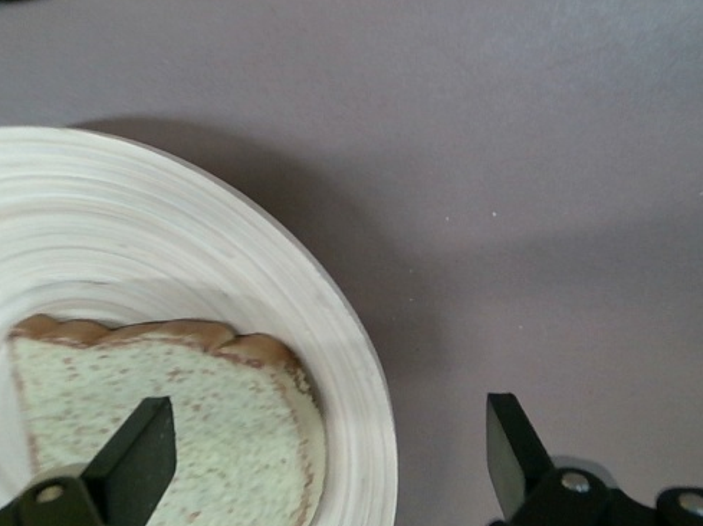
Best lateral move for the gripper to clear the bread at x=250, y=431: right.
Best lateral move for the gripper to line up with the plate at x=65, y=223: left.
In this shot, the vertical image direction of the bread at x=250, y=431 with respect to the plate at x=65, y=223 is down.
